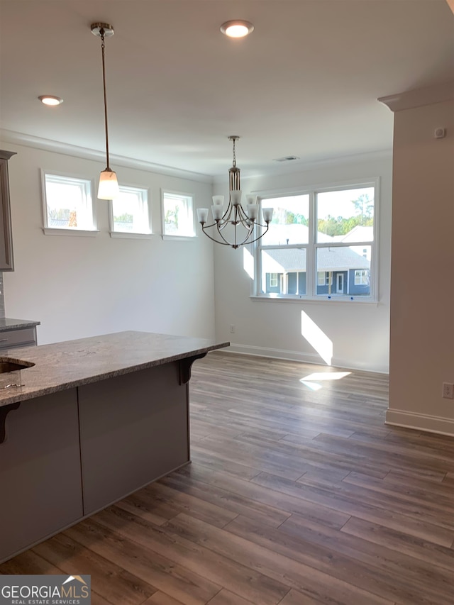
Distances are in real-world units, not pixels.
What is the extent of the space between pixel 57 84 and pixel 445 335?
337cm

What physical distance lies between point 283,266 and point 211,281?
1.23 metres

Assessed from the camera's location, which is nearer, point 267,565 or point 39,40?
point 267,565

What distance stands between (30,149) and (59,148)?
11.8 inches

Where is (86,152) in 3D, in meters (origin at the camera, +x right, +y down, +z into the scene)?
(-1.54, -1.65, 4.75)

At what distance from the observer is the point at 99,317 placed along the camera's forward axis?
507cm

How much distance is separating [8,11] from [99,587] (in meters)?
2.75

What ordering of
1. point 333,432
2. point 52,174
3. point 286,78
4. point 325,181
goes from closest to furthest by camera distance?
point 286,78 → point 333,432 → point 52,174 → point 325,181

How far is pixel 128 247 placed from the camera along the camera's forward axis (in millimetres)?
5367

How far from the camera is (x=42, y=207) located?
14.5ft

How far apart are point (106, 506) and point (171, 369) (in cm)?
89

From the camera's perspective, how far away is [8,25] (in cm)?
228

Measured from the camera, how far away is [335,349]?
18.8ft

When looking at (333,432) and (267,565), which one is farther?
(333,432)

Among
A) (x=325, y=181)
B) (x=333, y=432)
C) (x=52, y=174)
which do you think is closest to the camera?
(x=333, y=432)

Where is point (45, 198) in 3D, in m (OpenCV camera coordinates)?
(-1.87, -1.07, 4.44)

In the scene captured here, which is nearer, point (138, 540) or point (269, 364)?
point (138, 540)

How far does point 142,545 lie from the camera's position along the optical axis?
2143 millimetres

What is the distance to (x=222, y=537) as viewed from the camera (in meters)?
2.20

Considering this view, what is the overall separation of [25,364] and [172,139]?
294 cm

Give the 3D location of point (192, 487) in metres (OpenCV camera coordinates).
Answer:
(-0.22, 1.16, 2.72)

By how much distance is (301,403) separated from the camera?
4254 millimetres

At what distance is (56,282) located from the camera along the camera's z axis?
460 cm
